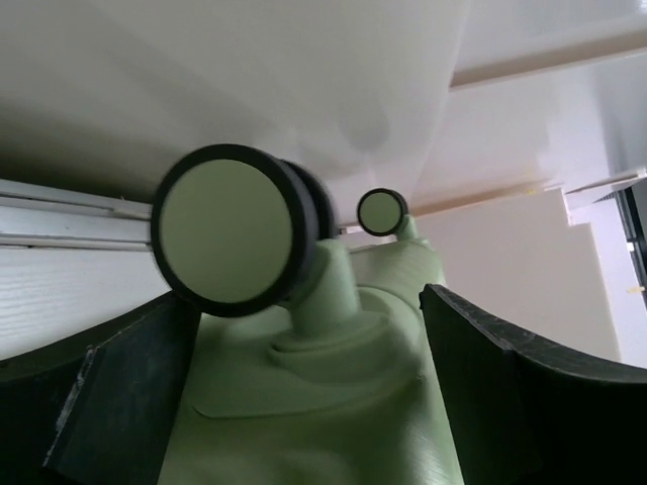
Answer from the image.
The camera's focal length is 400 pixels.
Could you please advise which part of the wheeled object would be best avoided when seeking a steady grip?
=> The wheels, as they may turn
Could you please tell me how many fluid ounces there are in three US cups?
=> There are 24 US fluid ounces in three US cups.
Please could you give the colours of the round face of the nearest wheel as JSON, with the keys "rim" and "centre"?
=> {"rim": "black", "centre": "green"}
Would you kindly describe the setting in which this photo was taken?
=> Indoors, among plain white surfaces
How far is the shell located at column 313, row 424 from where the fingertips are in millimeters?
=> about 47 millimetres
